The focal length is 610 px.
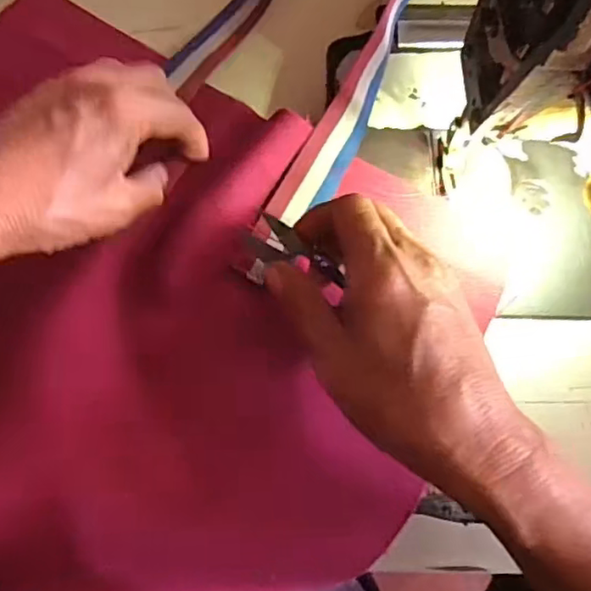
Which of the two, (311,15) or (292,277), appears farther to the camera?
(311,15)

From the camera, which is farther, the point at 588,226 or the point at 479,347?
the point at 588,226

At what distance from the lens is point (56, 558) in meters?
0.303

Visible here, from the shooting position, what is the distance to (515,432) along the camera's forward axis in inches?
9.32

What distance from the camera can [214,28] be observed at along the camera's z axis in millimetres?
380

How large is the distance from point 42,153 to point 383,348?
0.155 m

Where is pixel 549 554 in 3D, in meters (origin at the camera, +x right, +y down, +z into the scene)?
(0.090, 0.091, 0.226)

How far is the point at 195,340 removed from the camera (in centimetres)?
31.6

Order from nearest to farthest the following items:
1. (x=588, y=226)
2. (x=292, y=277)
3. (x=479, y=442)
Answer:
(x=479, y=442) < (x=292, y=277) < (x=588, y=226)

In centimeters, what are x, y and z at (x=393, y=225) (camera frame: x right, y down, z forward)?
(4.5, -3.2, 28.0)

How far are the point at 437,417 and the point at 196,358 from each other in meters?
0.135

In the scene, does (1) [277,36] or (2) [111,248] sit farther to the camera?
(1) [277,36]

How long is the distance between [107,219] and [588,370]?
0.833ft

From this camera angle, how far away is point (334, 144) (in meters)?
0.345

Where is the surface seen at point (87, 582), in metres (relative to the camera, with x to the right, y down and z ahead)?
(-0.106, 0.146, 0.321)

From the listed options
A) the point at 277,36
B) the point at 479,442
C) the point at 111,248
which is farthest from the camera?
the point at 277,36

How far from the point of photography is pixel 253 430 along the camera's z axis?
31.8 cm

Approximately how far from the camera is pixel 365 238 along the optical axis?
256 mm

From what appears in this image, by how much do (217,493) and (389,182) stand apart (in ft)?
0.632

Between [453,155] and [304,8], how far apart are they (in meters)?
0.144

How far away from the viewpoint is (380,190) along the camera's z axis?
34.8cm

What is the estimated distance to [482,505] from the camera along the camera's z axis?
9.00 inches

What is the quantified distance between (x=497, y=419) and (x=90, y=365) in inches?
7.35
